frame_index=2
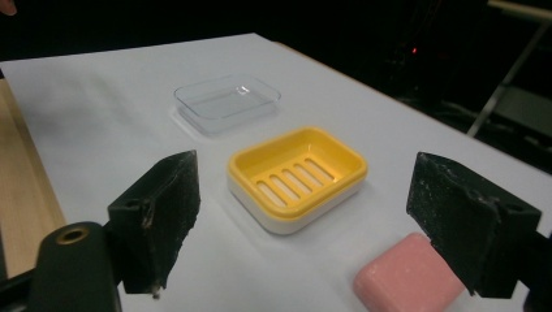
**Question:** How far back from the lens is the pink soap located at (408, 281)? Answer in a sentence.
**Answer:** Seen from the camera, the pink soap located at (408, 281) lies at a depth of 202 mm.

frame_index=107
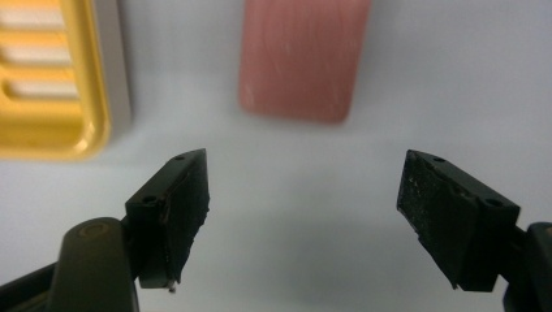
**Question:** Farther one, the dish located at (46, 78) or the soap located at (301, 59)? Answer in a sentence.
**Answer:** For the dish located at (46, 78) versus the soap located at (301, 59), the deeper object is the dish.

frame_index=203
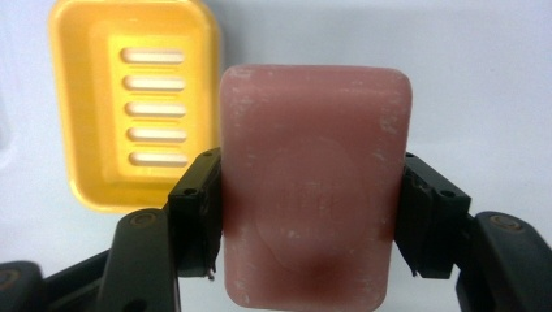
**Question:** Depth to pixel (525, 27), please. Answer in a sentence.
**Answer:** Along the camera's viewing axis, pixel (525, 27) is 186 mm out.

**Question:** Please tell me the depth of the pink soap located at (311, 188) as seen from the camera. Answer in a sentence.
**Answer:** The camera's distance to the pink soap located at (311, 188) comes out to 80 mm.

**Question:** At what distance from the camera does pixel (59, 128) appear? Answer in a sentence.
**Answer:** From where the picture was taken, pixel (59, 128) is about 204 mm away.

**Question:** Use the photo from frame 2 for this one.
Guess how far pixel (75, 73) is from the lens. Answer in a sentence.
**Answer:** In camera coordinates, pixel (75, 73) has a depth of 440 mm.

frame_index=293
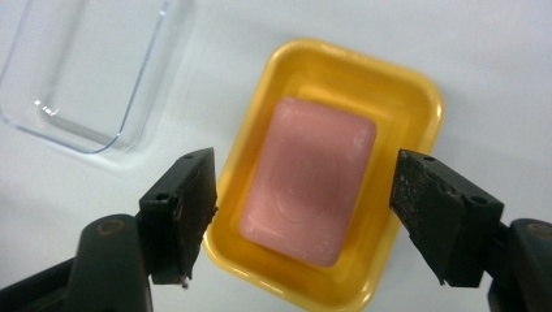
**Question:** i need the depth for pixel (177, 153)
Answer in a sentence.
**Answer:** The camera's distance to pixel (177, 153) comes out to 191 mm.

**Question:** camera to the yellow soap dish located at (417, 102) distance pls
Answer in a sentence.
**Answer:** Along the camera's viewing axis, the yellow soap dish located at (417, 102) is 143 mm out.

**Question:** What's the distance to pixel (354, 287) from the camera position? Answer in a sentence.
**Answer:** The camera's distance to pixel (354, 287) comes out to 137 mm.

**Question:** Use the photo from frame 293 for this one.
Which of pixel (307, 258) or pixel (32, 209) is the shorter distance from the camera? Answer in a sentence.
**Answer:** Between pixel (307, 258) and pixel (32, 209), the one more in the foreground is pixel (307, 258).

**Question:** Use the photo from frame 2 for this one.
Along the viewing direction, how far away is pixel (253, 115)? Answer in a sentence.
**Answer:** The camera sees pixel (253, 115) at a depth of 410 mm.

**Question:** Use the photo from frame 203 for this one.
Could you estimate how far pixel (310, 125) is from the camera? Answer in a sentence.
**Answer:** Seen from the camera, pixel (310, 125) lies at a depth of 77 mm.

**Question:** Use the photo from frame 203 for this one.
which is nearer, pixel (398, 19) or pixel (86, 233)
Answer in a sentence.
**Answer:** Looking at pixel (398, 19) and pixel (86, 233), the camera sits closer to pixel (398, 19).

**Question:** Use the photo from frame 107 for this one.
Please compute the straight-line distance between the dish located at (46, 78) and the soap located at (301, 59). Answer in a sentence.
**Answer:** The distance from the dish located at (46, 78) to the soap located at (301, 59) is 133 mm.

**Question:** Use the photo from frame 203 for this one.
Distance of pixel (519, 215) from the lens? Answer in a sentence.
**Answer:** Measured from the camera, pixel (519, 215) is 215 mm away.

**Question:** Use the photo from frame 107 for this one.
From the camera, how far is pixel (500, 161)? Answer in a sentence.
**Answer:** Pixel (500, 161) lies at roughly 160 mm from the camera.

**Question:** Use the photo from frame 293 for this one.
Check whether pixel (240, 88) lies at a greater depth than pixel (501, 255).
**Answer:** yep

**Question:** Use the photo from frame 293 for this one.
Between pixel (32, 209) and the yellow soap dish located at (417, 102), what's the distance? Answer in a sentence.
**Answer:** The vector from pixel (32, 209) to the yellow soap dish located at (417, 102) has a length of 266 mm.

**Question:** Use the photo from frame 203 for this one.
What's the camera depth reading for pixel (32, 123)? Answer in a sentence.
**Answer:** The distance between the lens and pixel (32, 123) is 203 mm.

